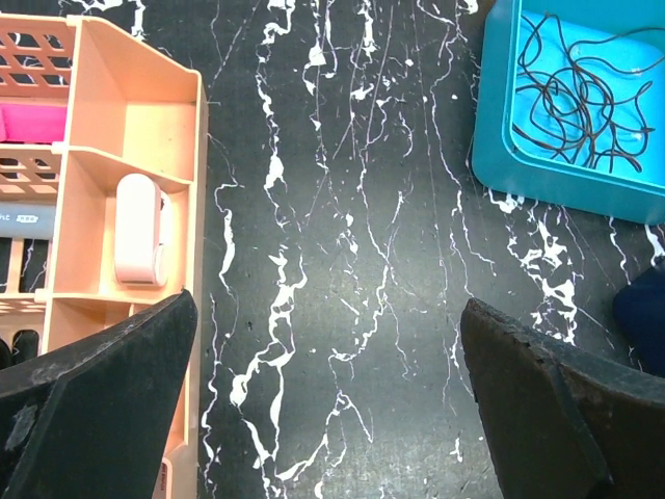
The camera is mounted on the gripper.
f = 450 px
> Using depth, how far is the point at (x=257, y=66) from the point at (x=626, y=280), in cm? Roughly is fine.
Roughly 35 cm in a straight line.
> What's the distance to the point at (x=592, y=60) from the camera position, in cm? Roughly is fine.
That's 41 cm.
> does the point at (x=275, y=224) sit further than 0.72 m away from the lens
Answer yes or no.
No
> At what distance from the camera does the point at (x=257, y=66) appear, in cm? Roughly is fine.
It's about 37 cm away.
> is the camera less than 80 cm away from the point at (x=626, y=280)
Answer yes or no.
Yes
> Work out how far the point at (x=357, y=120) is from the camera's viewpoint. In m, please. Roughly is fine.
The depth is 0.37 m.
